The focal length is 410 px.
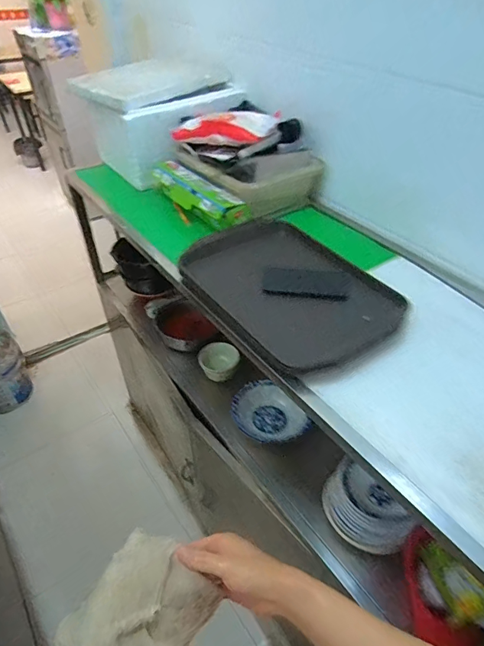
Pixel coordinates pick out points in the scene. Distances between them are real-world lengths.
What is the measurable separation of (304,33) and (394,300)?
754 millimetres

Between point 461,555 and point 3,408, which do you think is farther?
point 3,408

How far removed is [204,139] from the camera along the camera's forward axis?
41.82 inches

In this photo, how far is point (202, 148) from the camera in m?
1.09

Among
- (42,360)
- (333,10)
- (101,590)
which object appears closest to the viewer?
(101,590)

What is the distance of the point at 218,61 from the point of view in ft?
4.76

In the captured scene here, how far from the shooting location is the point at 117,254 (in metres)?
1.29

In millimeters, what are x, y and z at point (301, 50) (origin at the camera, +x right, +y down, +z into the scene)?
(152, -689, 1110)

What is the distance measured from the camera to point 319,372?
26.52 inches

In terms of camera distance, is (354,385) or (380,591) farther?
(380,591)

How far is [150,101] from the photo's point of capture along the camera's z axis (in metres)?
1.13

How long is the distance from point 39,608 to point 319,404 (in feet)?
4.12

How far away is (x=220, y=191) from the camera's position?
1.03 meters

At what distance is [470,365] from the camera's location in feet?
2.34

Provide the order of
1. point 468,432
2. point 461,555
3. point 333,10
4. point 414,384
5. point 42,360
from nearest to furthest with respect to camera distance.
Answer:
point 461,555 < point 468,432 < point 414,384 < point 333,10 < point 42,360

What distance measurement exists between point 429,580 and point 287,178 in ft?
3.11

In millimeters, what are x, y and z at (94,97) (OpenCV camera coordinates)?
(-388, -583, 1125)

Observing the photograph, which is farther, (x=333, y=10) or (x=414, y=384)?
(x=333, y=10)

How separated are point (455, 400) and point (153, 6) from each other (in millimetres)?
1653

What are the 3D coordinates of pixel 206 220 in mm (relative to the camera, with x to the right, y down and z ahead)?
(-89, -251, 1045)

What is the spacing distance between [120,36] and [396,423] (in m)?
1.82

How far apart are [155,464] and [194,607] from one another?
4.370 ft

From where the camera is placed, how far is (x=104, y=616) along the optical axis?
0.37m
